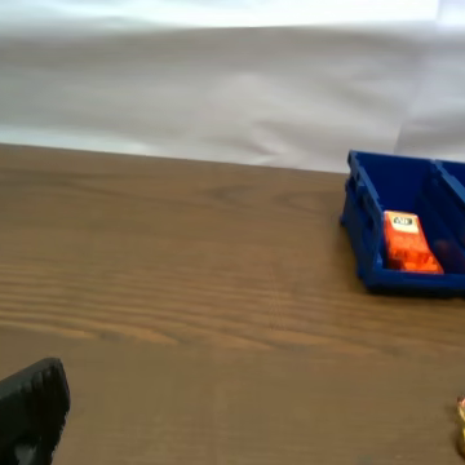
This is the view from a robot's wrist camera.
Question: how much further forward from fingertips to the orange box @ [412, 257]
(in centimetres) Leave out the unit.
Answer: 28

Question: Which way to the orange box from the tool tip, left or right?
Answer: right

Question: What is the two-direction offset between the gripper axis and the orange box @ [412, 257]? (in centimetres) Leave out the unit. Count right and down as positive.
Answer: (12, 12)

